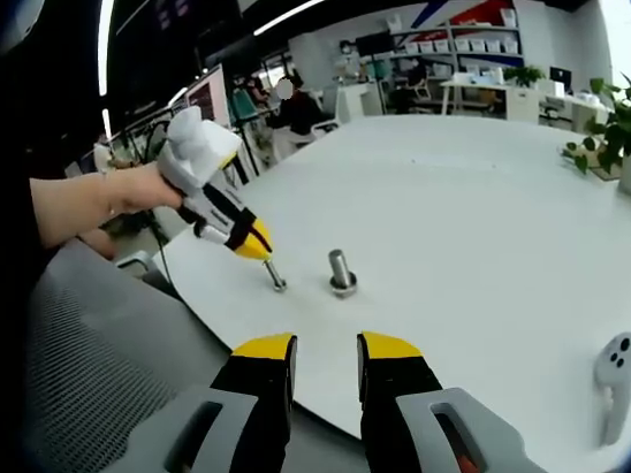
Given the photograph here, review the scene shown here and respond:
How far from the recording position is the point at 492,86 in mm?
1856

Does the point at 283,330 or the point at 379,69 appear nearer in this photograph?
the point at 283,330

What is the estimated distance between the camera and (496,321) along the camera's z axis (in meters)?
0.212

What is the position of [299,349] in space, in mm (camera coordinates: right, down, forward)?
(-19, 136, 270)

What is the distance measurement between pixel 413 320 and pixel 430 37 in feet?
19.407

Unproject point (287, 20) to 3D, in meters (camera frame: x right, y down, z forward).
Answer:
(-0.693, -5.120, 4.025)

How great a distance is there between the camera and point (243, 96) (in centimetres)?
176.1

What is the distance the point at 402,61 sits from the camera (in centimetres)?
415.0

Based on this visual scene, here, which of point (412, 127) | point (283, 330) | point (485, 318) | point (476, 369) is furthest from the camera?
point (412, 127)

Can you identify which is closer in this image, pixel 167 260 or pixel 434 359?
pixel 434 359

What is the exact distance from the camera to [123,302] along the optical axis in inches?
9.54

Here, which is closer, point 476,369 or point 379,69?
point 476,369

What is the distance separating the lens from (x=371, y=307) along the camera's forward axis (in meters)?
0.292

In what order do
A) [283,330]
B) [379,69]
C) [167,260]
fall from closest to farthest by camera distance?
[283,330], [167,260], [379,69]

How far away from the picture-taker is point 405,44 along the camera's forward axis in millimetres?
3872

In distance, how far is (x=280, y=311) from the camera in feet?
1.073

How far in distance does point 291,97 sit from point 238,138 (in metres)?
2.481

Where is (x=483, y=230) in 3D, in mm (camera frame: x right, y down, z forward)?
(273, -7, 329)

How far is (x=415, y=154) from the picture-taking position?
629 mm

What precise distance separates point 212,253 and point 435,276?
0.436m

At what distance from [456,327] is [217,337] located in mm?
327

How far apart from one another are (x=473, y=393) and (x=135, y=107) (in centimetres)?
623.1

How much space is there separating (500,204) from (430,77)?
509.2 centimetres
